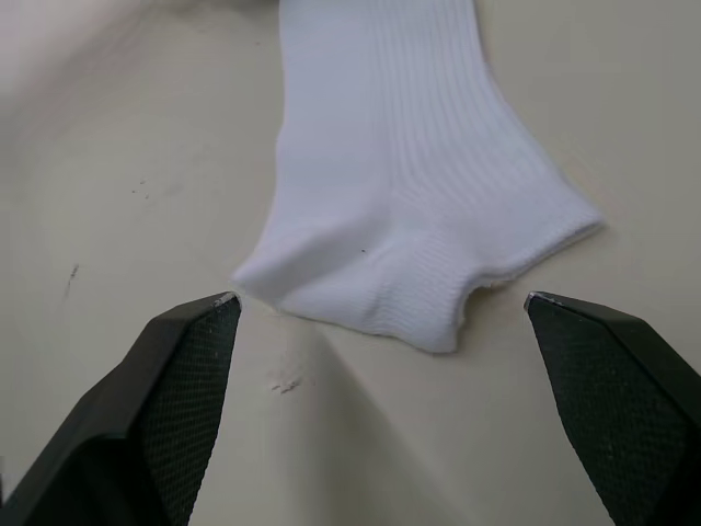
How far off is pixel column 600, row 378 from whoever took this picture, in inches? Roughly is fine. 3 inches
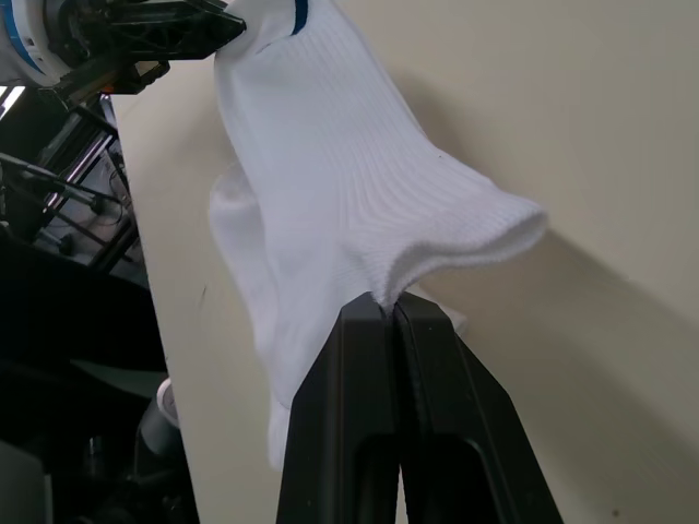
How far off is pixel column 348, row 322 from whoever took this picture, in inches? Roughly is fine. 3 inches
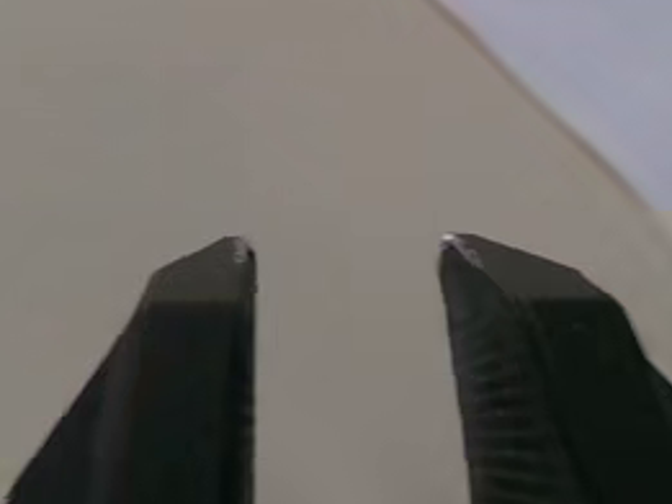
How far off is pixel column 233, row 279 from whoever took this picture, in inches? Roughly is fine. 3 inches
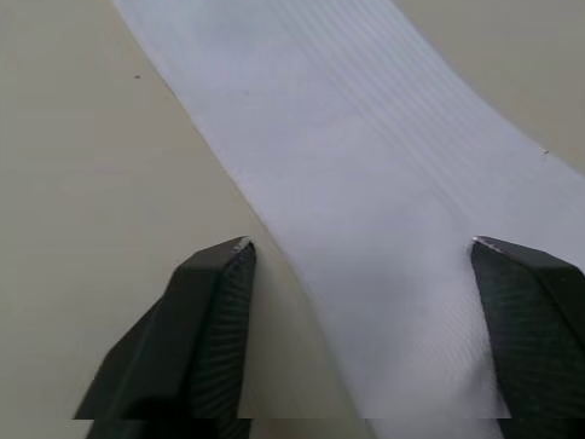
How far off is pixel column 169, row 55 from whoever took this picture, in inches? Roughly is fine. 5 inches
